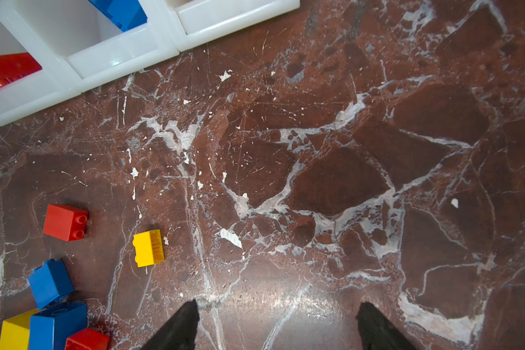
Q: Would the claim 'the blue lego @ (51, 285) sits to the left of the small yellow plastic brick @ (147, 244) from the camera's view' be a mistake?
1: no
2: yes
A: 1
Q: Suppose a light puff of air blows the red lego @ (65, 218) slightly toward the camera's right. Do the red lego @ (65, 218) and the small yellow plastic brick @ (147, 244) end up closer together or further apart?
1: further apart
2: closer together
A: 2
Q: If the image were flipped top to bottom before planning, on which side, right or left, would the red lego @ (65, 218) appear?
1: left
2: right
A: 1
Q: To protect a centred gripper from the blue lego @ (51, 285), on which side should a bumper pad go, left or right?
1: right
2: left
A: 2
